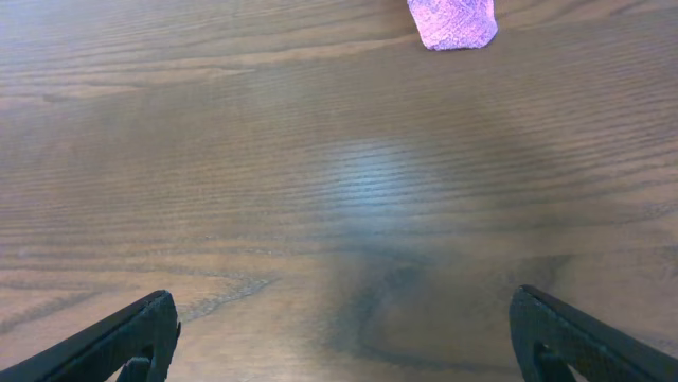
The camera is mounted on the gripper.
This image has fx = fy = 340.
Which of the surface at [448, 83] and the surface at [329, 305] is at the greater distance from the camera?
the surface at [448, 83]
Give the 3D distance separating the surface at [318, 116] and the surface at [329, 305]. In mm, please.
134 millimetres
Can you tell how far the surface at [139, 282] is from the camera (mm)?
209 millimetres
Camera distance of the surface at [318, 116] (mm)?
252 millimetres
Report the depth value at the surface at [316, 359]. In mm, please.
172 millimetres
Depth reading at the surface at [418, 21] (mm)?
265 millimetres
